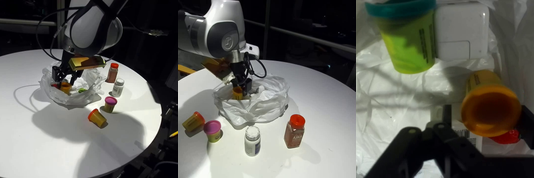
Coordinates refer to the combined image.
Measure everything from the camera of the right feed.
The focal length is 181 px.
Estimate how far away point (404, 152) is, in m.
0.096
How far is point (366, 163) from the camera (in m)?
0.231
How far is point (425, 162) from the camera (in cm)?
23.7
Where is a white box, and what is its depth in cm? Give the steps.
Pixel: (461, 30)
Endpoints: (435, 32), (488, 31)
Span in the image = sqrt((488 - 435)**2 + (32 - 31)**2) = 53 px
Actual span ~ 4.3 cm
Distance = focal length * actual span / span in the image = 181 * 4.3 / 53 = 14.7 cm
